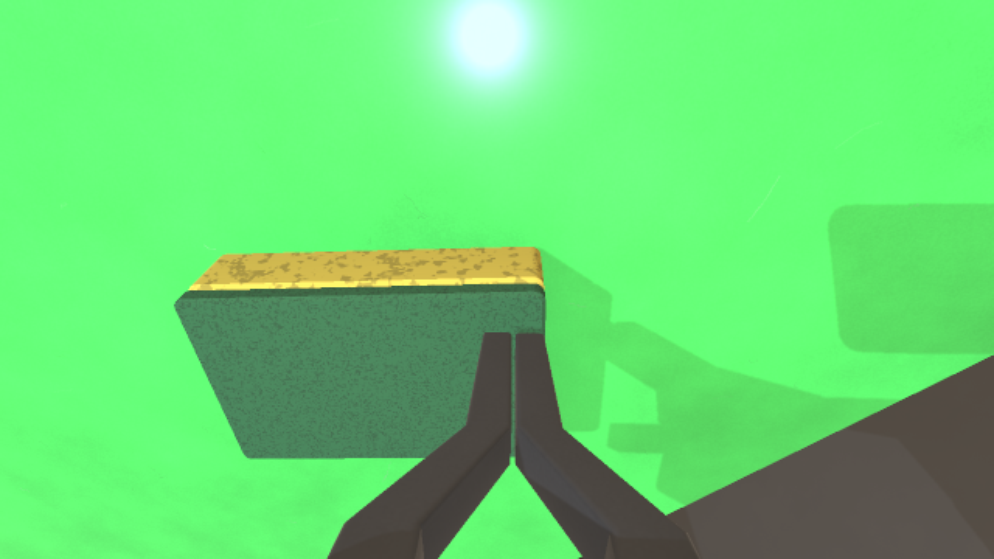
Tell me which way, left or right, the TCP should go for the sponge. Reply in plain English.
Left, that's it.
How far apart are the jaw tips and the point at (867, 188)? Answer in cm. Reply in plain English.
About 10.9 cm straight-line.
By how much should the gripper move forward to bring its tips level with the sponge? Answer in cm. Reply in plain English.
Around 1.0 cm to go.
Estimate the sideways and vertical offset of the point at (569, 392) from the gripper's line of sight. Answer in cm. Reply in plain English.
Just 2.1 cm to the right and 4.9 cm down.
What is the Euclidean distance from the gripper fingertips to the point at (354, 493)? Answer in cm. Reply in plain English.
Close to 13.6 cm.
